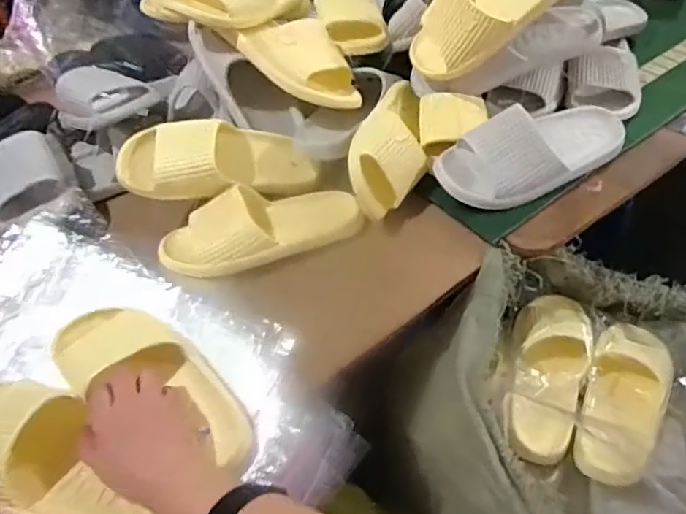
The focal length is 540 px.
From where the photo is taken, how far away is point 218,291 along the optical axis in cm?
67.3

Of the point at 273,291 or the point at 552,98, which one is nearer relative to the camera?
the point at 273,291

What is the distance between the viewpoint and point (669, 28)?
995mm

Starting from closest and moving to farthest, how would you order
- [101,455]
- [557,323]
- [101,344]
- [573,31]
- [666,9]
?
[101,455]
[101,344]
[557,323]
[573,31]
[666,9]

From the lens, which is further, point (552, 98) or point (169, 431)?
point (552, 98)

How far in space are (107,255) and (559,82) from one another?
687 millimetres

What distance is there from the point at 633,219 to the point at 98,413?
1009 mm

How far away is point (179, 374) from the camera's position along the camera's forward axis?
1.943 ft

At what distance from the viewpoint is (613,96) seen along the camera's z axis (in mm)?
809

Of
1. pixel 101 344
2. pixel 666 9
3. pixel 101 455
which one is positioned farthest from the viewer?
pixel 666 9

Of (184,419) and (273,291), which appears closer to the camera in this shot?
(184,419)

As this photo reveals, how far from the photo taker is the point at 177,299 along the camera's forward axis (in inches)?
26.27

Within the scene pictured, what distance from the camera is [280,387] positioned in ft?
1.92

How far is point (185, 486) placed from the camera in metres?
0.53

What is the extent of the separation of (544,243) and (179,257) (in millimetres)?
458

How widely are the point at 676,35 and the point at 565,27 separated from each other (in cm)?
38.7

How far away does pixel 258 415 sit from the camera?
574 mm

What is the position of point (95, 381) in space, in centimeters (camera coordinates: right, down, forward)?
(-22.6, 11.7, 55.3)

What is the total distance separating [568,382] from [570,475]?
0.12 metres

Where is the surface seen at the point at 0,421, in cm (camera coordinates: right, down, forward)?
(-28.9, 14.3, 52.4)

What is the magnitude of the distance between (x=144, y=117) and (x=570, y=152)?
0.66m

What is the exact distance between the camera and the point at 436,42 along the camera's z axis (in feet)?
2.43

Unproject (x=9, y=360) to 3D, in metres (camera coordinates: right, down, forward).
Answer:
(-0.353, 0.112, 0.655)
